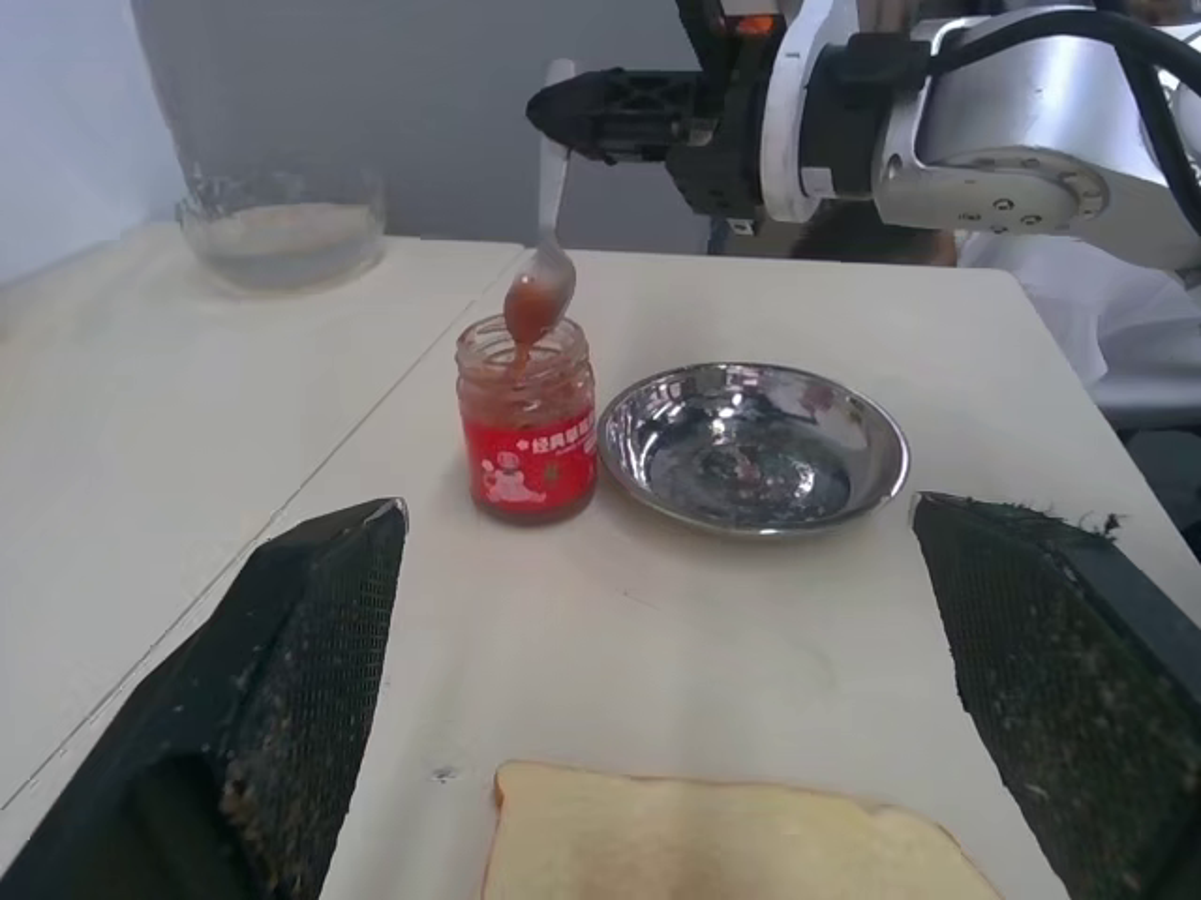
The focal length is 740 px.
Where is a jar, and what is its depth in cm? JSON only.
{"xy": [528, 404], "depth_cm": 29.3}
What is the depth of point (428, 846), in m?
0.21
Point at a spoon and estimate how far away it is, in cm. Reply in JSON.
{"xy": [539, 295], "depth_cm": 27.8}
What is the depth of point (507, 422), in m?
0.29
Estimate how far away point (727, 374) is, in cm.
39.0
